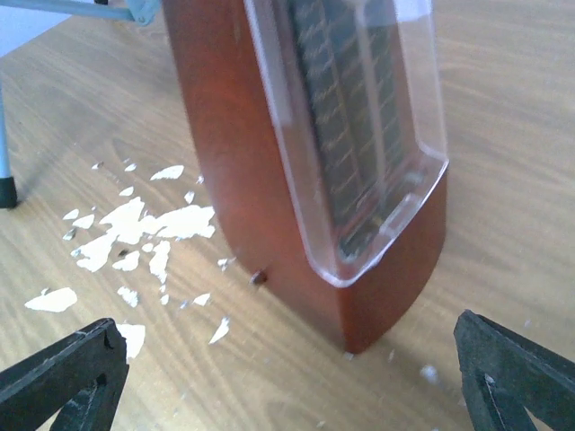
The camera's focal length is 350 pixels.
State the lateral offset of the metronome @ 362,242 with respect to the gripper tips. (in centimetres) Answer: right 2.8 cm
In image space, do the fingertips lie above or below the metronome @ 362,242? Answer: below
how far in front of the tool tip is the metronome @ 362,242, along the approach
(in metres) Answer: 0.047 m
